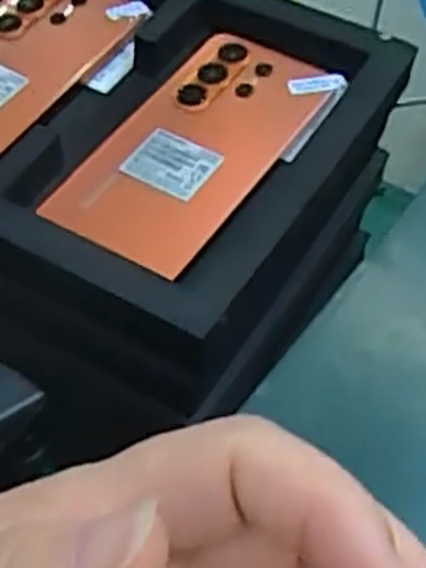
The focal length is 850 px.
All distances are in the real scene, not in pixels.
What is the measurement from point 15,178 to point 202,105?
110 millimetres

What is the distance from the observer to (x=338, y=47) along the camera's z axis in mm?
471

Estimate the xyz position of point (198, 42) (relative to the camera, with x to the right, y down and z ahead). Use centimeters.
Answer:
(-0.9, -13.0, 48.7)

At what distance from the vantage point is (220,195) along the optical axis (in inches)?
16.55

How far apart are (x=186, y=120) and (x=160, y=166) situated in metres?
0.038

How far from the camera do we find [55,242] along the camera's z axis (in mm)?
382

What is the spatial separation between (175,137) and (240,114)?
0.039 m

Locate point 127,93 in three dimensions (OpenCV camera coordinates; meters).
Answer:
(-0.048, -0.102, 0.481)

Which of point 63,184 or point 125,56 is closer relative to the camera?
point 63,184

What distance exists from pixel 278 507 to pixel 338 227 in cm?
37.5

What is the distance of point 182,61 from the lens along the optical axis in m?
0.481

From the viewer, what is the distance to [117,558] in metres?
0.107

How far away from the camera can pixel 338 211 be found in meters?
0.482

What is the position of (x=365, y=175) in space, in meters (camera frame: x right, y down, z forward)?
(0.086, -0.060, 0.508)

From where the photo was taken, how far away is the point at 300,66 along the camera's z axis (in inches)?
18.73

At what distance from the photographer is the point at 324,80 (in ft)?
1.527

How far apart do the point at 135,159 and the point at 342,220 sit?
134 millimetres

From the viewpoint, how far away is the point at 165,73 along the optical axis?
48.3cm

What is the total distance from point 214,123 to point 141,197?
6.2 centimetres
